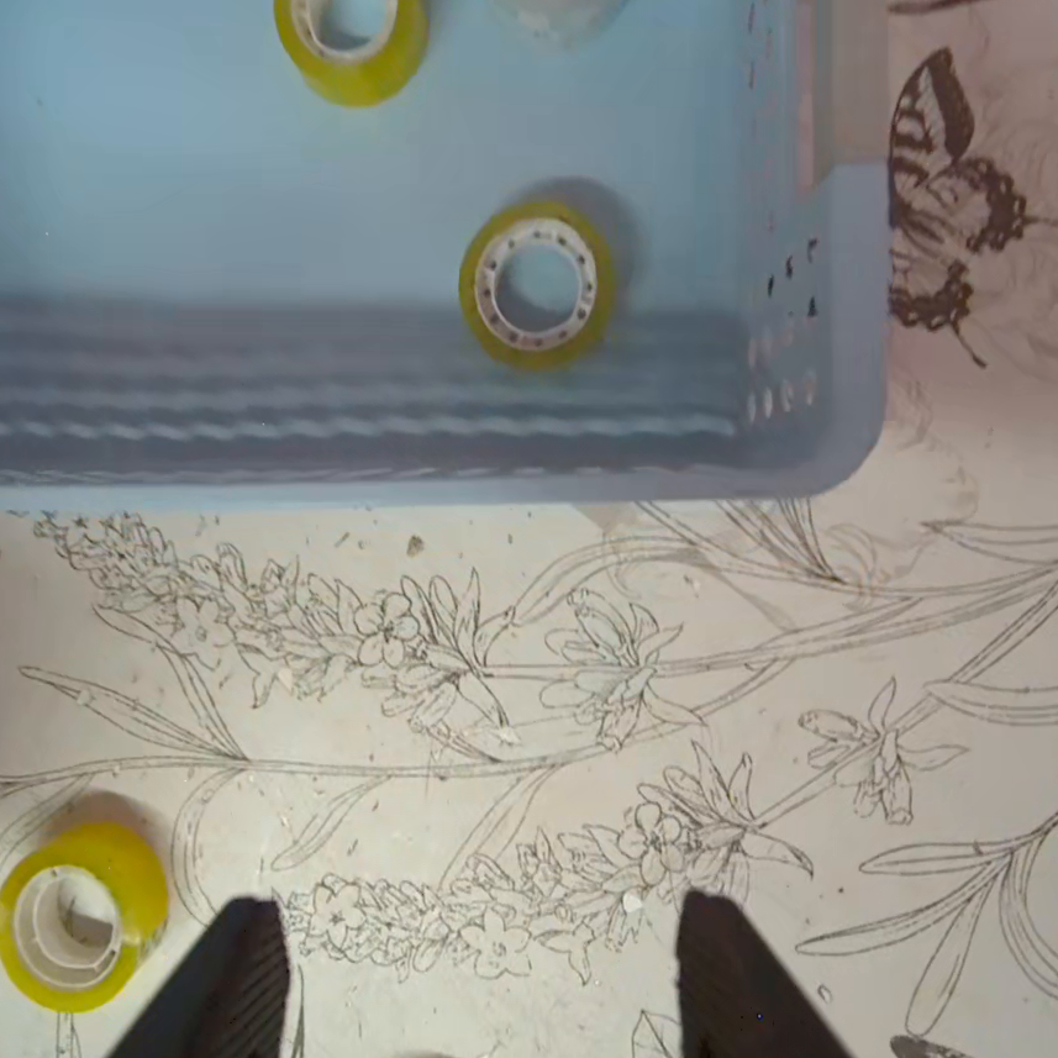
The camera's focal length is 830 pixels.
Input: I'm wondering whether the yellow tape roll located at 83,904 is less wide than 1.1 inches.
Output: No
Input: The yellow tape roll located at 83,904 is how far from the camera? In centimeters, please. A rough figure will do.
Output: Depth: 27 centimeters.
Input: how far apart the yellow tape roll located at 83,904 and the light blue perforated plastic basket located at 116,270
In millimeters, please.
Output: They're about 196 millimeters apart.
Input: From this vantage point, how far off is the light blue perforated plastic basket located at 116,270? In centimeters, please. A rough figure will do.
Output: 28 centimeters, roughly.
